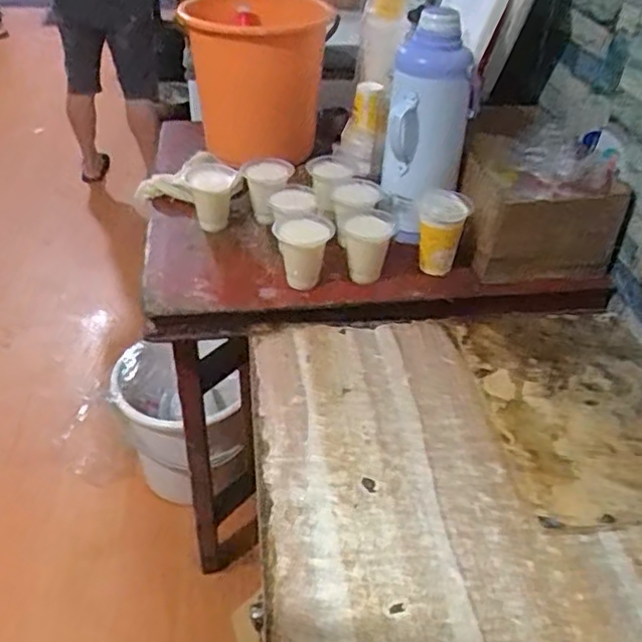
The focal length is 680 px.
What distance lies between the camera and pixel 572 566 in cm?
69.8

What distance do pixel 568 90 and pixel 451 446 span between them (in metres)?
0.626

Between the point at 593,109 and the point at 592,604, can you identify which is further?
the point at 593,109

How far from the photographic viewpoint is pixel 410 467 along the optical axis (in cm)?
79.8

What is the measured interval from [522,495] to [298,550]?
0.266 metres

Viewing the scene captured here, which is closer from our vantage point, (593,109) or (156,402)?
(593,109)

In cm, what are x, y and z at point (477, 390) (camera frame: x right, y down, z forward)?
(20.9, 9.4, 90.3)

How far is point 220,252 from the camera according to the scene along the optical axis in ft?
3.918

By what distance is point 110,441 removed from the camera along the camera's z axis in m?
1.524

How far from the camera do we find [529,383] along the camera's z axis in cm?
91.5

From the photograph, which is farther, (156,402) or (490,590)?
(156,402)

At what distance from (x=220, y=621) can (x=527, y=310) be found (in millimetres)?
866

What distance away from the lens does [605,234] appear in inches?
40.03

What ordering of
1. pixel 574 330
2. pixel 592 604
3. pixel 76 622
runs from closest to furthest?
1. pixel 592 604
2. pixel 574 330
3. pixel 76 622

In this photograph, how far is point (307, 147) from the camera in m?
1.597

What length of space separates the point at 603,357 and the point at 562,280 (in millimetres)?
149

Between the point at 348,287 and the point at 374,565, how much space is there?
0.462 meters

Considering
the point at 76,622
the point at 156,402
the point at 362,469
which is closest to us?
the point at 362,469

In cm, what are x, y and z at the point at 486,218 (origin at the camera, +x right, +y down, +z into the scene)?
(24.6, -15.2, 100.5)

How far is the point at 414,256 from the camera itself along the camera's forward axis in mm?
1071

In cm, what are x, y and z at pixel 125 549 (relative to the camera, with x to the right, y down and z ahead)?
(-41.7, 48.8, 144.1)

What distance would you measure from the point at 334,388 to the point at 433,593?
30.2 centimetres

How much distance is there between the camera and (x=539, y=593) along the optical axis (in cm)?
67.6
